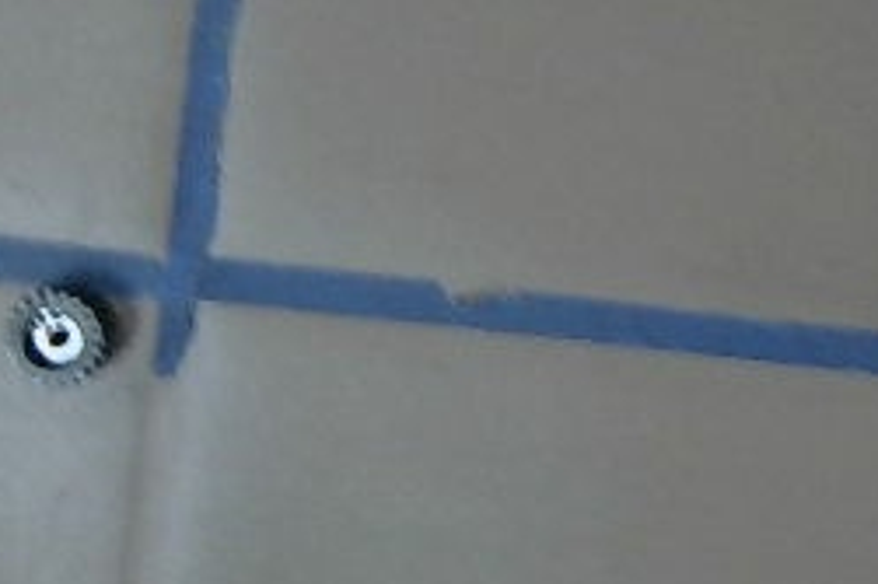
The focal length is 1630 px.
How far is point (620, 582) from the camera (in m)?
0.365
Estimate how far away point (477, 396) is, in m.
0.358
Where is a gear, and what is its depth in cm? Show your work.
Position in the image: (61, 326)
Edge pixels: (12, 335), (110, 335)
Size in the image = 110 - 12 = 98 px
Physical size ≈ 2.1 cm
Depth = focal length * physical size / size in the image = 1630 * 2.1 / 98 = 34.9 cm
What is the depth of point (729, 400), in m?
0.361
